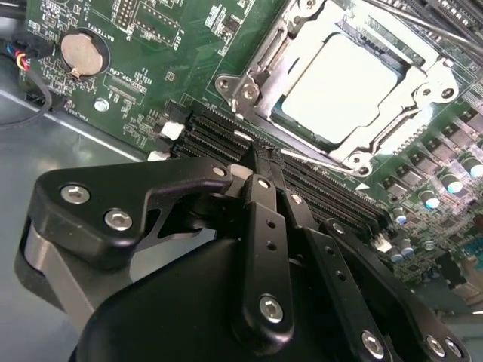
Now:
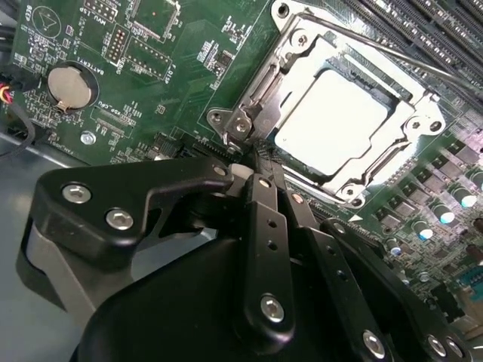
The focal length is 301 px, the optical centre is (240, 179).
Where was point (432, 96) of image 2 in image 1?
[445, 61]
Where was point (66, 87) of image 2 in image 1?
[79, 54]
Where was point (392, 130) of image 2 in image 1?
[402, 97]
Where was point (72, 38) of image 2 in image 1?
[82, 3]
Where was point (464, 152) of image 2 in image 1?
[476, 120]
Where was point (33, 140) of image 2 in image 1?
[50, 107]
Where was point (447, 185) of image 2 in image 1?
[457, 155]
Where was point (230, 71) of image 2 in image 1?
[238, 36]
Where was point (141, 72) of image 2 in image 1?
[150, 38]
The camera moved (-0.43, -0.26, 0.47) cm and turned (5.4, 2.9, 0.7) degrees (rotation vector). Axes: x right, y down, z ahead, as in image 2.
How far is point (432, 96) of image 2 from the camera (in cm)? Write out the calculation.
Same point in image 1: (445, 61)
Lens distortion: small
With the camera's turn undone = (445, 61) rotated by (-5.4, -2.9, -0.7) degrees = (416, 94)
Disparity in x = 416 − 432 = -16 px
Pixels from centre = 416 − 240 = 176 px
Depth = (focal length × move right − pixels from centre × move ahead) ÷ disparity = (301 × (-0.43) − 176 × 0.47) ÷ (-16) = (-129.43 − 82.72) ÷ (-16) = -212.15 ÷ (-16) = 13.3 cm
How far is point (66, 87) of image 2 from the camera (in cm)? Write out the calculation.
Same point in image 1: (79, 54)
Lens distortion: small
With the camera's turn undone = (79, 54) rotated by (-5.4, -2.9, -0.7) degrees = (63, 85)
Disparity in x = 63 − 66 = -3 px, too small to triangulate
Estimated depth ≈ 13.9 cm
